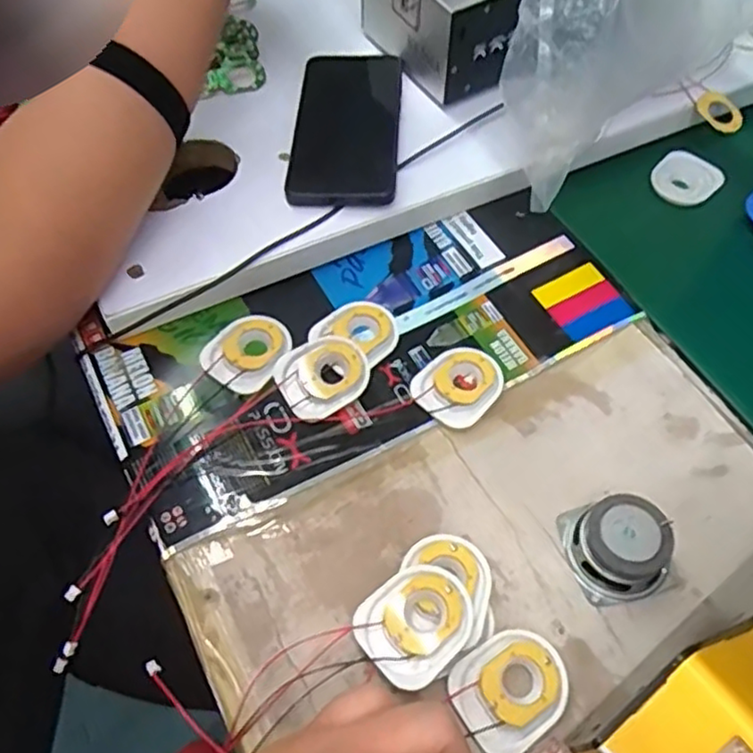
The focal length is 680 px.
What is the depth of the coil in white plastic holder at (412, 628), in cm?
34.2
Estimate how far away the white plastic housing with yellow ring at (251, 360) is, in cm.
44.6
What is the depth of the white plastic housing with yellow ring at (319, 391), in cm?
43.4
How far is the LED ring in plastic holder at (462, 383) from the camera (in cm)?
43.7
